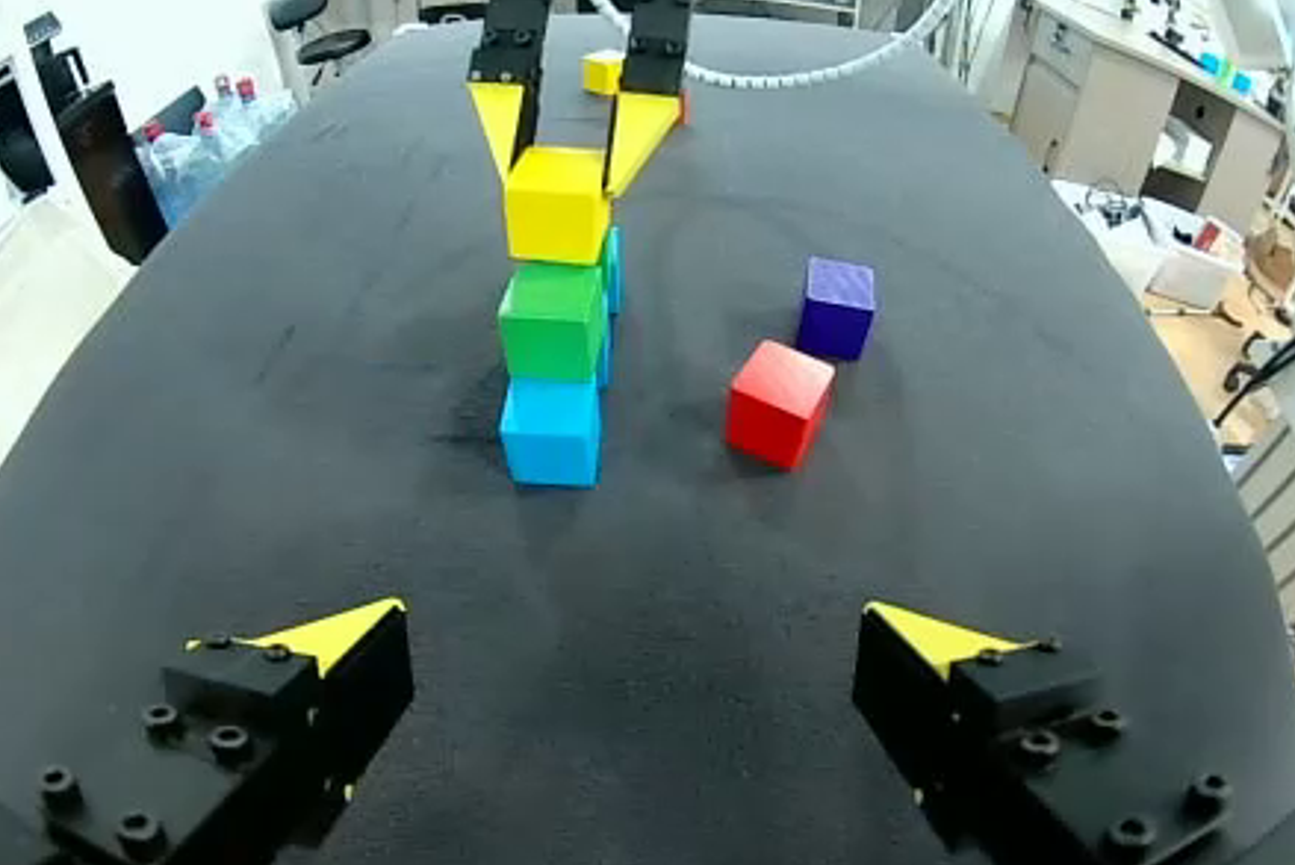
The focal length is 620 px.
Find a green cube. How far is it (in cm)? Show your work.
Location: (553, 314)
Edge pixels: (553, 264), (553, 379)
Span in the image = 379 − 264 = 115 px
Physical span ≈ 4.0 cm
Distance from the camera = focal length × physical span ÷ span in the image = 620 × 4.0 ÷ 115 = 21.6 cm
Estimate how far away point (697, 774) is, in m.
0.152
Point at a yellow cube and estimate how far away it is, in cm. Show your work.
Location: (553, 193)
Edge pixels: (505, 205), (609, 205)
Span in the image = 609 − 505 = 104 px
Physical span ≈ 3.4 cm
Distance from the camera = focal length × physical span ÷ span in the image = 620 × 3.4 ÷ 104 = 20.3 cm
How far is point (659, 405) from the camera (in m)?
0.249
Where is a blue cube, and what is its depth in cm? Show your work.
Location: (553, 417)
Edge pixels: (499, 430), (599, 435)
Span in the image = √((599 − 499)² + (435 − 430)²) = 100 px
Physical span ≈ 3.3 cm
Distance from the camera = focal length × physical span ÷ span in the image = 620 × 3.3 ÷ 100 = 20.5 cm
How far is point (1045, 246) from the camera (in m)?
0.338
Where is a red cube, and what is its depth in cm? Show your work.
Location: (783, 388)
Edge pixels: (753, 456), (798, 353)
Span in the image = √((798 − 753)² + (456 − 353)²) = 112 px
Physical span ≈ 4.1 cm
Distance from the camera = focal length × physical span ÷ span in the image = 620 × 4.1 ÷ 112 = 22.7 cm
